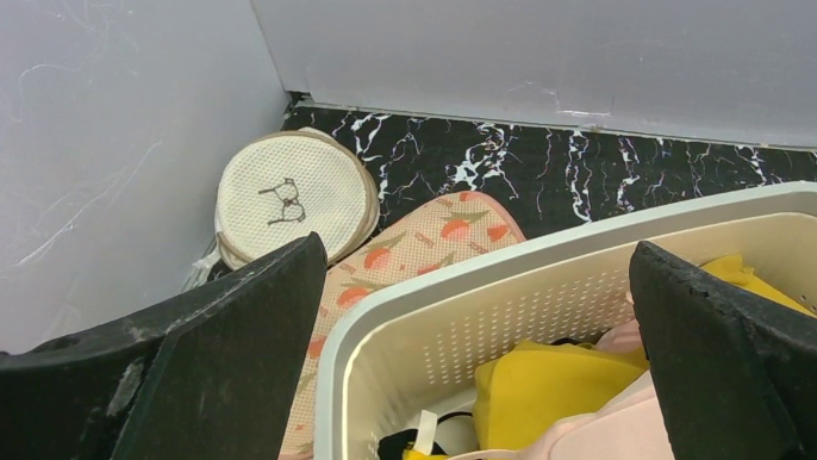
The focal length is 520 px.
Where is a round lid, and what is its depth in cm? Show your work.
Pixel: (295, 190)
Edge pixels: (218, 196), (375, 196)
Span in the image = 375 − 218 = 157 px
True span ≈ 15.8 cm
Depth = focal length × true span ÷ span in the image = 520 × 15.8 ÷ 157 = 52.3 cm
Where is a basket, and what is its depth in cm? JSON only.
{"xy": [537, 292], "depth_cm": 34.9}
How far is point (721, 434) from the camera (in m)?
0.092
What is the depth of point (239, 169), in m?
0.537
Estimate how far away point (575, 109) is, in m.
0.667
